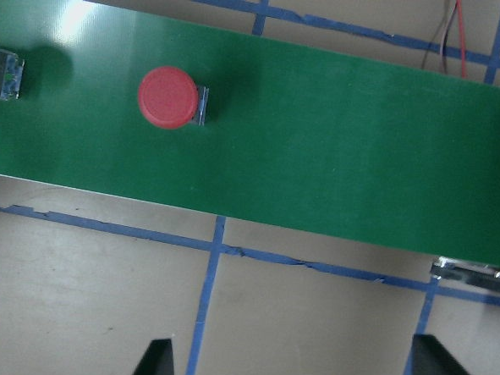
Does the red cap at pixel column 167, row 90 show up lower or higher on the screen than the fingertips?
higher
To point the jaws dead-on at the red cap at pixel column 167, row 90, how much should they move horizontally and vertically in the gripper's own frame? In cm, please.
left by 7.8 centimeters; up by 12.4 centimeters
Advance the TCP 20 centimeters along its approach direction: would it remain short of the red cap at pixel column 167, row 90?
no
